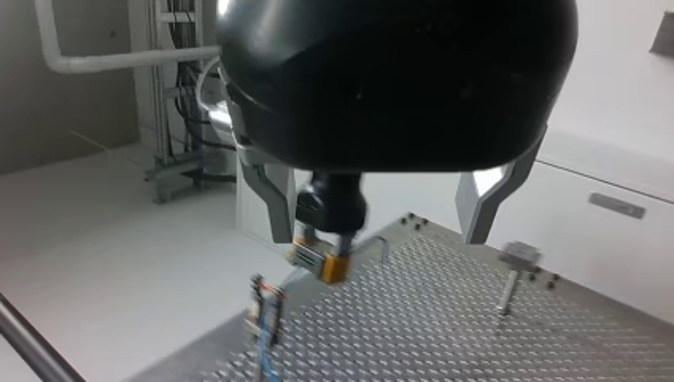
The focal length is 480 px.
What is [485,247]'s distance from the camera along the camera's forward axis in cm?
84.4

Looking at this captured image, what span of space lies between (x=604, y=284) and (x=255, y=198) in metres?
1.268

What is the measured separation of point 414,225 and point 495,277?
0.184 metres

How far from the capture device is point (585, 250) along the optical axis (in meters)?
1.192

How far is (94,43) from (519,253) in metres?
2.579

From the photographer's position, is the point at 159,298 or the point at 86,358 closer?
the point at 86,358

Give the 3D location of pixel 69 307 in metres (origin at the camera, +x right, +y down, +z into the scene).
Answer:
(-0.882, 0.329, 1.566)

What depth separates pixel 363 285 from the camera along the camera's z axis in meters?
0.706

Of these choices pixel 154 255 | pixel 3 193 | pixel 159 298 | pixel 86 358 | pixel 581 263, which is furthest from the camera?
pixel 3 193

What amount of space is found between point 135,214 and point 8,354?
82.4 cm

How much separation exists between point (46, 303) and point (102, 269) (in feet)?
0.712

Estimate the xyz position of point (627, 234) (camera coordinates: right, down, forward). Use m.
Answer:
(0.661, 0.067, 1.127)

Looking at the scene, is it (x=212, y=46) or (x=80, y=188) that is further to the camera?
(x=80, y=188)

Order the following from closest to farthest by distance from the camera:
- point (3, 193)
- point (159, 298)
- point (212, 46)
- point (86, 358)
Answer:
point (86, 358) → point (159, 298) → point (212, 46) → point (3, 193)

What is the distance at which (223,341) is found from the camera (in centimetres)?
57.4

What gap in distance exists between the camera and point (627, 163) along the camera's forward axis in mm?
1226

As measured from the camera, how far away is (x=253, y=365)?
1.795 ft

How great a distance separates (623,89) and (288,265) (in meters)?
1.257

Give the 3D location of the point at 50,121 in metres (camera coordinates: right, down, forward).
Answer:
(-1.463, -0.421, 2.426)

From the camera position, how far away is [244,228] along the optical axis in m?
2.043

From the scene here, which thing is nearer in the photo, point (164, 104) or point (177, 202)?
point (164, 104)

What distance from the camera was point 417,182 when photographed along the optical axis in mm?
1444

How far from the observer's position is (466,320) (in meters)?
0.664
